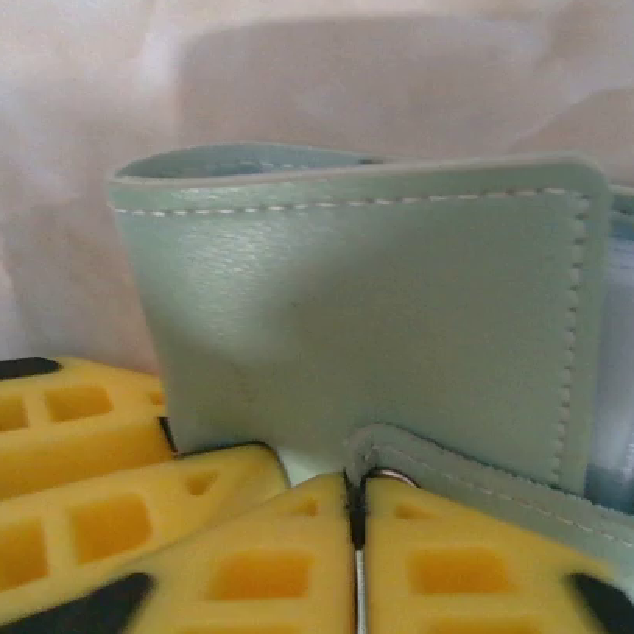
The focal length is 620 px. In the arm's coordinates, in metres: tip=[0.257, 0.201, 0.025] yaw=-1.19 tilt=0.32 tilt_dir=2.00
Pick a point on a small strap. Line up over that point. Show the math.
Small strap: at (530, 496)
Spot straight below the gripper: (394, 429)
Error right in the picture ≈ 0.024 m
Error up in the picture ≈ 0.008 m, after correcting for the viewing angle (in raw pixels, the point is below the landing spot)
Picture right, in the arm's axes = (cos(yaw), sin(yaw)) = (cos(-1.19), sin(-1.19)) = (0.372, -0.928)
Picture up, in the arm's axes = (-sin(yaw), cos(yaw)) = (0.928, 0.372)
Move = error right × picture right + error up × picture up = 0.024 × (0.372, -0.928) + 0.008 × (0.928, 0.372) = (0.016, -0.019) m
Target = tip + move = (0.257, 0.201) + (0.016, -0.019) = (0.273, 0.182) m
Length of the move = √(0.016² + (-0.019)²) = 0.025 m
Lined up to begin with (within 0.02 m)? 0.025 ≥ 0.02, so no
